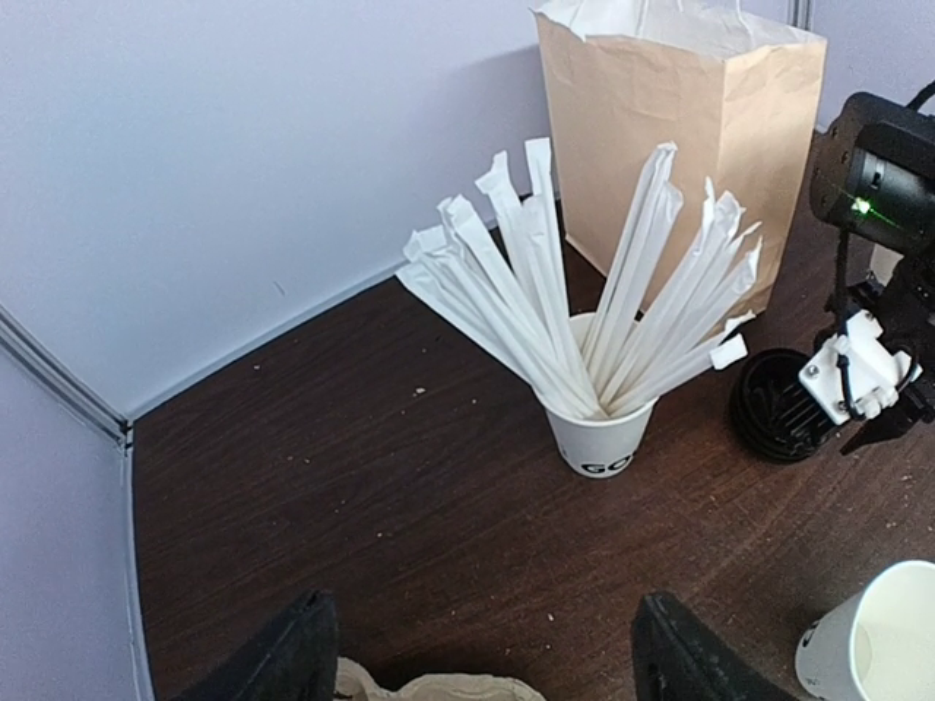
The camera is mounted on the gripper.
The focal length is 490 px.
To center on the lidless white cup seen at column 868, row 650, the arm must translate right.
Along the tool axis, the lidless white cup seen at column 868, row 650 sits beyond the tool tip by 7.1 centimeters.
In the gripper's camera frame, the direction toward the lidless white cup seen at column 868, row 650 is down.
